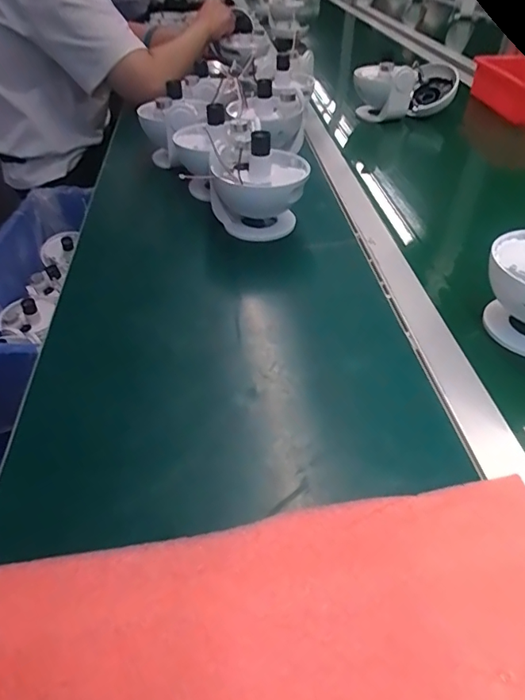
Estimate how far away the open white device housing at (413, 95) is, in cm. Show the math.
Endpoints: (354, 87), (459, 81)
Physical size ≈ 20.8 cm
Size in pixels = √((459 − 354)² + (87 − 81)²) = 105 px
Focal length ≈ 490 px
Distance = focal length × physical size / size in pixels = 490 × 20.8 / 105 = 97.1 cm
